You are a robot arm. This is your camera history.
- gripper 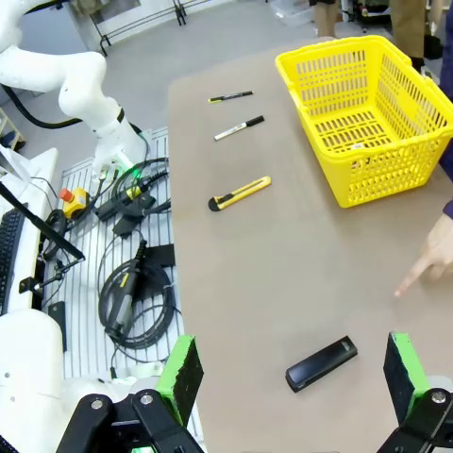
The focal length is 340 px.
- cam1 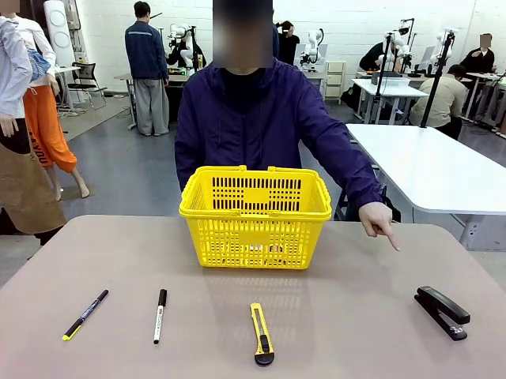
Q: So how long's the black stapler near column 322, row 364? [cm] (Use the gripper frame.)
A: That's around 11.9 centimeters.
